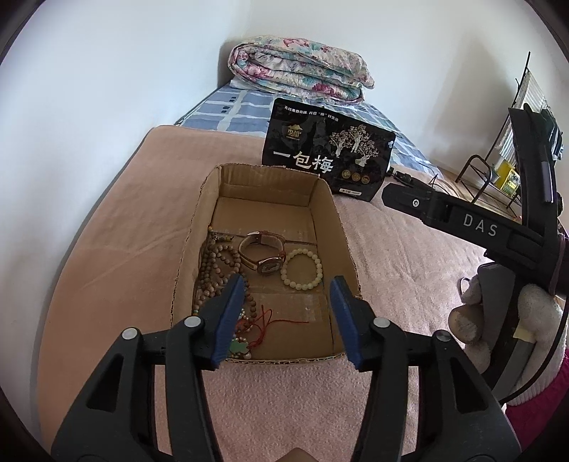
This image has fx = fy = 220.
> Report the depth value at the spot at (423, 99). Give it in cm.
132.7 cm
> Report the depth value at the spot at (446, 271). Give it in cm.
33.8 cm
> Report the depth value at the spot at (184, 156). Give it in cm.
40.6 cm
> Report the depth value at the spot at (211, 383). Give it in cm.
16.8 cm
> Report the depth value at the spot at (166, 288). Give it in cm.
22.4 cm
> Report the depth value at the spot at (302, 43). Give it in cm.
77.9 cm
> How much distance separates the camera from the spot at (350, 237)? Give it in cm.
34.9 cm
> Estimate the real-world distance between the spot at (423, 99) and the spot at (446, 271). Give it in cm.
170.0 cm
